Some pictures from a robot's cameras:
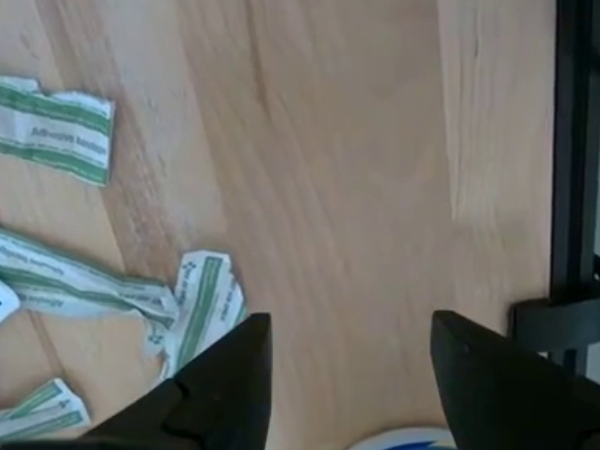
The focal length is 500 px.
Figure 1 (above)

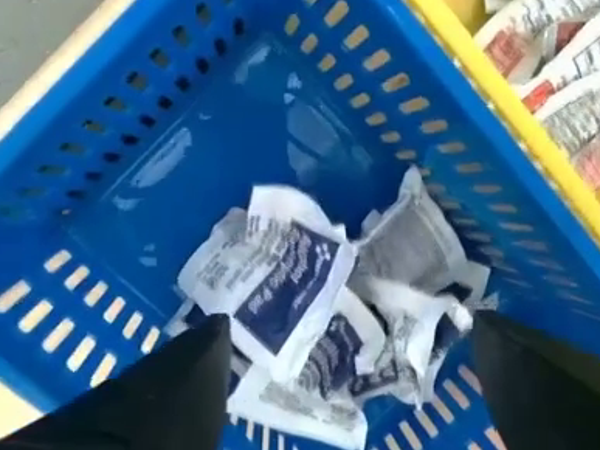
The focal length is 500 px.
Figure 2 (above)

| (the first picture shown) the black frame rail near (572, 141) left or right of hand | right |
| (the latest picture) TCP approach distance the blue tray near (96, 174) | 3.9 cm |
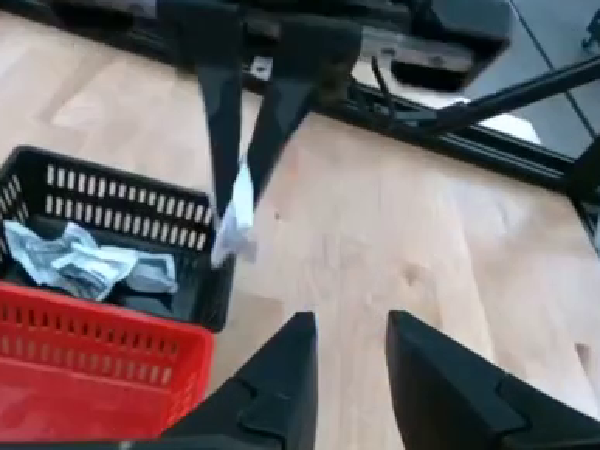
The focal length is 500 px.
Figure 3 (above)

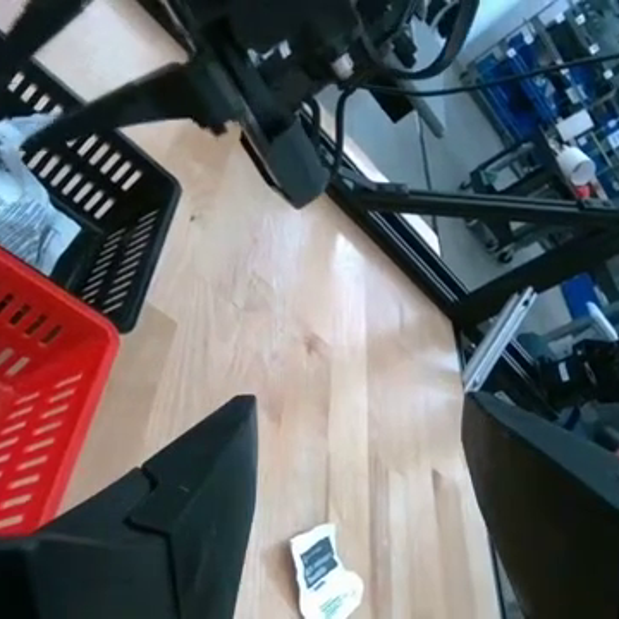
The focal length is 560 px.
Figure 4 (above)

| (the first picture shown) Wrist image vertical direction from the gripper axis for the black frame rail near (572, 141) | up |
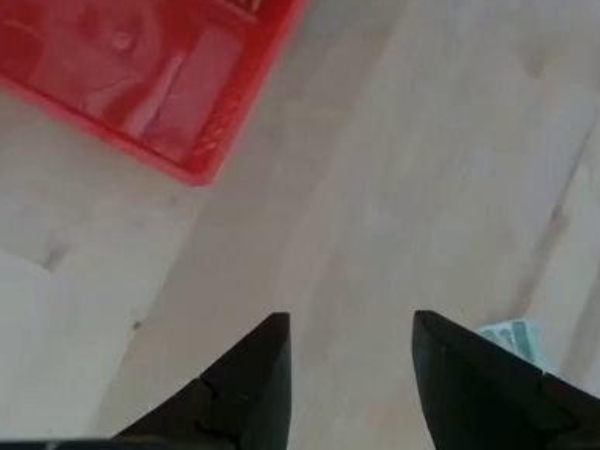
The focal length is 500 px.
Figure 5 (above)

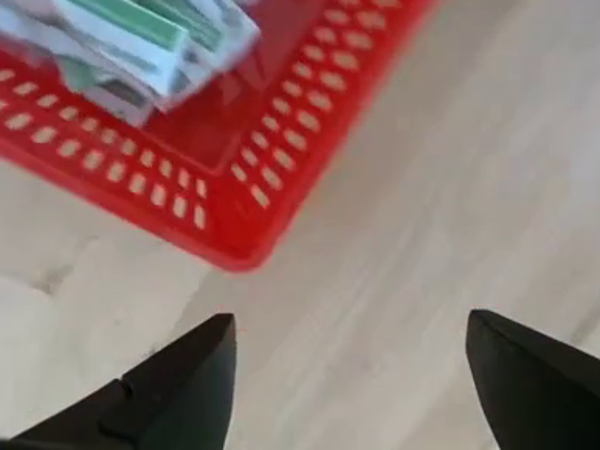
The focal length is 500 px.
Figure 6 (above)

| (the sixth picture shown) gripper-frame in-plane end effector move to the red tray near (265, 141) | 2.3 cm left, 2.8 cm up |
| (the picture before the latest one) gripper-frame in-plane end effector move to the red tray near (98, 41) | 10.8 cm left, 6.4 cm up |
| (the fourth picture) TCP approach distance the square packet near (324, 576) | 15.5 cm |
